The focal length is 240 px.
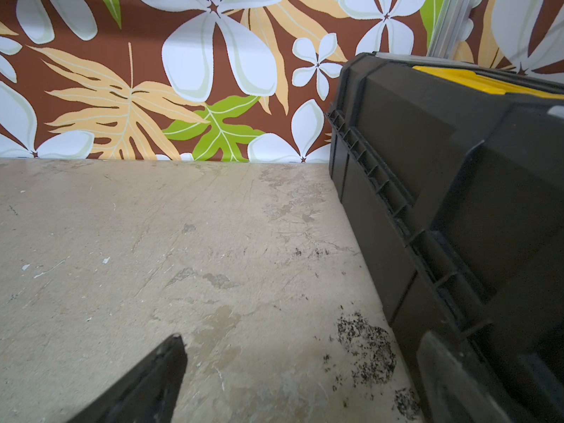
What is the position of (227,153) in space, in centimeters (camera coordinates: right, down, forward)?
(-11.0, -11.1, 49.9)

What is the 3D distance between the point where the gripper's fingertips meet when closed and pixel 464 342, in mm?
76

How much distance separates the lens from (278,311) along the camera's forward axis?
0.225m

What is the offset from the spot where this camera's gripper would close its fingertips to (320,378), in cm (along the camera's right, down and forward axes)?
(2.2, 7.0, 8.8)

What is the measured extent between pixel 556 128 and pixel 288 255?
231mm

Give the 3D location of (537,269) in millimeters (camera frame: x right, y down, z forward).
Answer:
(95, 20, 81)

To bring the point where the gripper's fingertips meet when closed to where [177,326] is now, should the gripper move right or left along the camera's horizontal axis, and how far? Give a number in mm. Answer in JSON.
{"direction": "left", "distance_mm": 98}

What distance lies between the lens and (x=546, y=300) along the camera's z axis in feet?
0.256

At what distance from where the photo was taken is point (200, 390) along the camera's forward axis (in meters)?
0.178

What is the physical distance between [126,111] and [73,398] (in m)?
0.414

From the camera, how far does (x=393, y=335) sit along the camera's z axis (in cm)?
20.8

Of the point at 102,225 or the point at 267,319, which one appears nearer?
the point at 267,319

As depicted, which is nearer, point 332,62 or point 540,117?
point 540,117

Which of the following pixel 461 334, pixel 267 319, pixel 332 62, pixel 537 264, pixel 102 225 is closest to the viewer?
pixel 537 264

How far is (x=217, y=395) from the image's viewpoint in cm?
17.5

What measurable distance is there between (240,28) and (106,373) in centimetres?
43.5

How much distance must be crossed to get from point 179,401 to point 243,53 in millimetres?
434

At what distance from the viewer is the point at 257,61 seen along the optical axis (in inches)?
16.08

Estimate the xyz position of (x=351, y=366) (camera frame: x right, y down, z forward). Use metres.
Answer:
(0.057, 0.116, 0.189)

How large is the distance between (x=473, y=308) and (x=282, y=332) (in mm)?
148

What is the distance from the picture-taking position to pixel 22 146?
18.57 inches

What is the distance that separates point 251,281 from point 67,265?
18.9 centimetres

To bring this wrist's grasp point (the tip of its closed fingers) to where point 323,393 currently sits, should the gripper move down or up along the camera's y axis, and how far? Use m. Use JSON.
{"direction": "down", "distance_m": 0.075}

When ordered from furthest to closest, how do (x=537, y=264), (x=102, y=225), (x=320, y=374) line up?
(x=102, y=225)
(x=320, y=374)
(x=537, y=264)

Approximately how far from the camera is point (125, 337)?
0.679 ft

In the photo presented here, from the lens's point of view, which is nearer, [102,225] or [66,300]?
[66,300]

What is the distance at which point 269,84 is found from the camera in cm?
43.0
